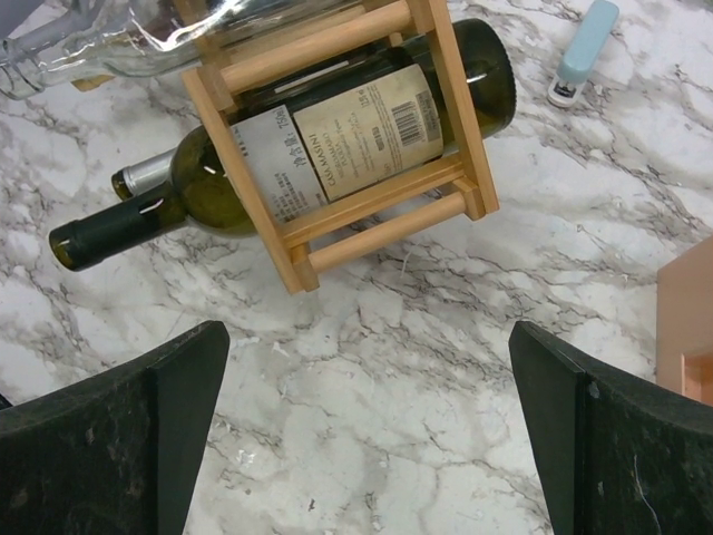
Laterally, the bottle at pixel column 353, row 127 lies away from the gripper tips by 1.3 cm left.
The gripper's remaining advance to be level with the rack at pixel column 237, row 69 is 13.6 cm.
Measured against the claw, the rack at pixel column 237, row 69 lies left.
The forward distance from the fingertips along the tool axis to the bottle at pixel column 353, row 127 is 15.5 cm.
